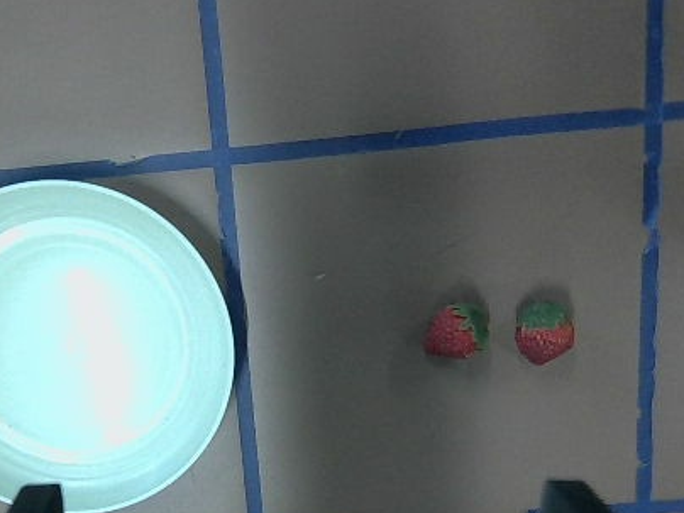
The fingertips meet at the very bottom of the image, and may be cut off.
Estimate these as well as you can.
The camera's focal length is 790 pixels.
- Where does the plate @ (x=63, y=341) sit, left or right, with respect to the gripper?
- left
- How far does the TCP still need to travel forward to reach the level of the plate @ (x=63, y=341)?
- Approximately 30.0 cm.
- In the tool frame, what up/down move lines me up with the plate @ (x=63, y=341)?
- Down: 4.0 cm.
